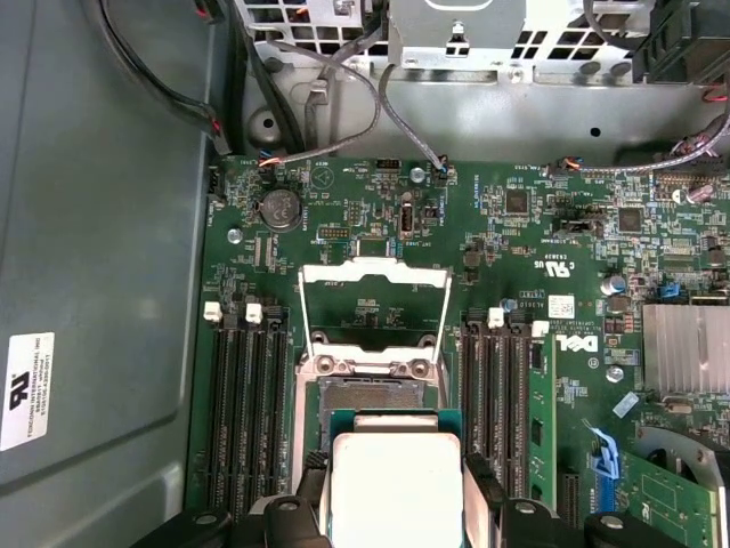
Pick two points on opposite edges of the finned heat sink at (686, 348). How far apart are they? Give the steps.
Physical span ~ 4.2 cm
Endpoints: (686, 305), (686, 393)
Span in pixels = 393 - 305 = 88 px
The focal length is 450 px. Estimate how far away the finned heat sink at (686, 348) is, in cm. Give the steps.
Depth = focal length * physical span / span in pixels = 450 * 4.2 / 88 = 21.5 cm
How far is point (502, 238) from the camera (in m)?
0.233
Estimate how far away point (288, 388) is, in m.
0.225
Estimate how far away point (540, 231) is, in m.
0.233
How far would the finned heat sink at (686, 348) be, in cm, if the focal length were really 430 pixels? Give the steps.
Depth = focal length * physical span / span in pixels = 430 * 4.2 / 88 = 20.5 cm
